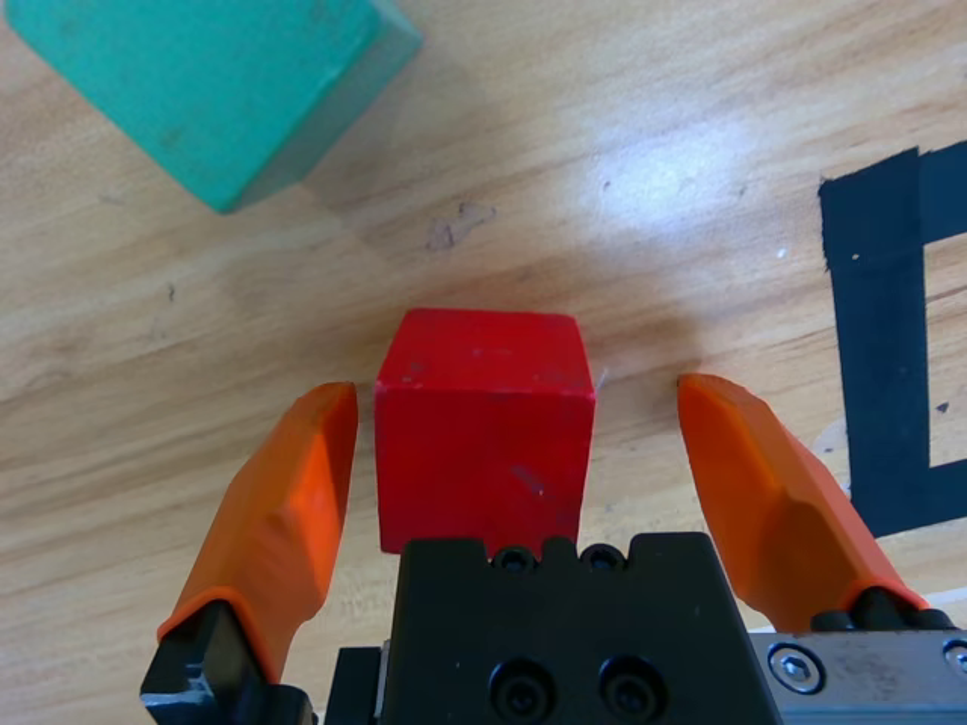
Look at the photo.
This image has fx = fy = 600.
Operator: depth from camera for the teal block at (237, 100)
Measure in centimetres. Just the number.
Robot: 8.6
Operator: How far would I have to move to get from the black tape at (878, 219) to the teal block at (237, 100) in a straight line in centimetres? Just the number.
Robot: 12.9
